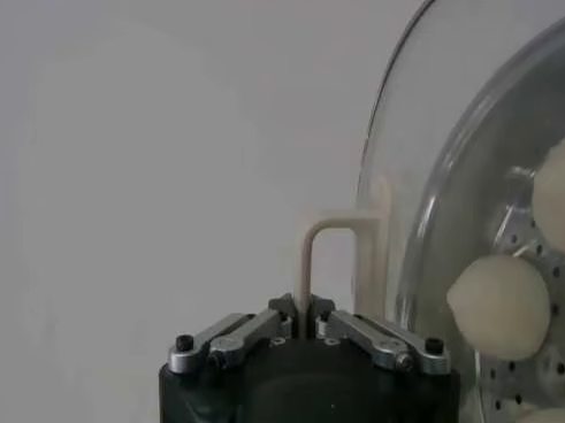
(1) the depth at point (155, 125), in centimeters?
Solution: 46.6 centimeters
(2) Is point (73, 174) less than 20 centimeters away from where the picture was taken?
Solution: no
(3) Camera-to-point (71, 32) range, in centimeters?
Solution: 46.7 centimeters
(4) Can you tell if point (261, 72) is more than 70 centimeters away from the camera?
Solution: no
